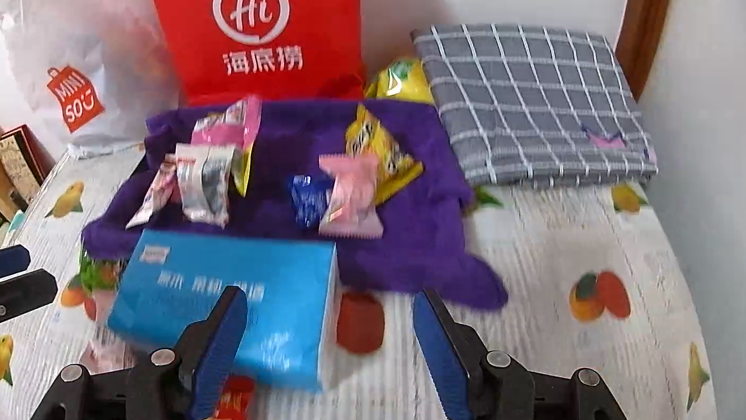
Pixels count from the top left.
Taking the top-left corner as the origin, which would have the maximum y pixel coordinate, the yellow snack packet located at <401, 80> or the small blue packet located at <309, 193>?
Answer: The small blue packet.
Scanning this photo from bottom to top, which do you reach first, the yellow snack packet located at <401, 80> or the small blue packet located at <309, 193>?
Answer: The small blue packet.
